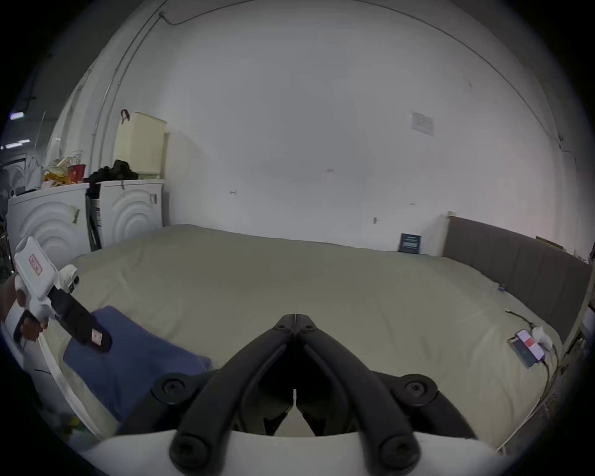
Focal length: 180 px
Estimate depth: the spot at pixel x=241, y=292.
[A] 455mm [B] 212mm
[A] 455mm
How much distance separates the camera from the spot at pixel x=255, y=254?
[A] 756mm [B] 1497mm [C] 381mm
[A] 756mm
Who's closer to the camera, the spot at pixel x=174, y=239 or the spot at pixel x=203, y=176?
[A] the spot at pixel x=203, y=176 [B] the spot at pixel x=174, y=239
[B] the spot at pixel x=174, y=239
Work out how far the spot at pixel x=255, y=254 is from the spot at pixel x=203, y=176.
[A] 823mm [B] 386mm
[A] 823mm
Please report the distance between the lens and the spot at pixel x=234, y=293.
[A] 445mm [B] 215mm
[A] 445mm
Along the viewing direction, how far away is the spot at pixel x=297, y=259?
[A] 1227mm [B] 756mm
[B] 756mm
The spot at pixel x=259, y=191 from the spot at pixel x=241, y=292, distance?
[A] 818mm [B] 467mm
[A] 818mm
